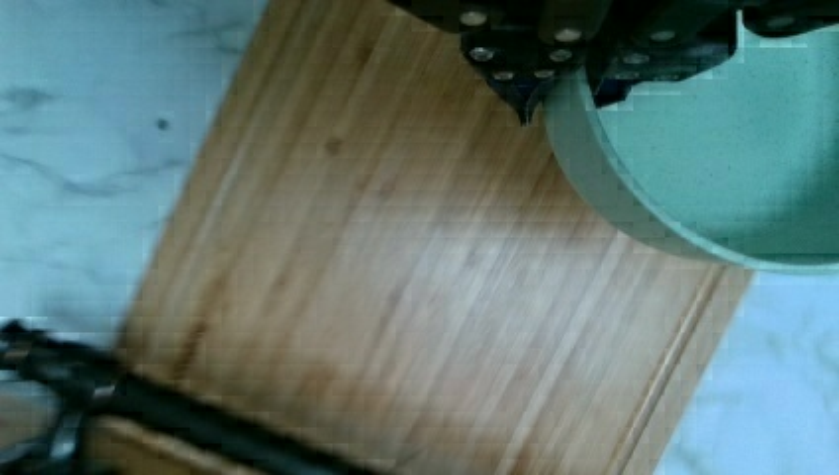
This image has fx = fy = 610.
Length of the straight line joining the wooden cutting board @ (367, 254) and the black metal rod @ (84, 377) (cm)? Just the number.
14.2

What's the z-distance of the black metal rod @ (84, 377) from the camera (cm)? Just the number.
26.1

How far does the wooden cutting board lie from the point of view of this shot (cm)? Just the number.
33.1

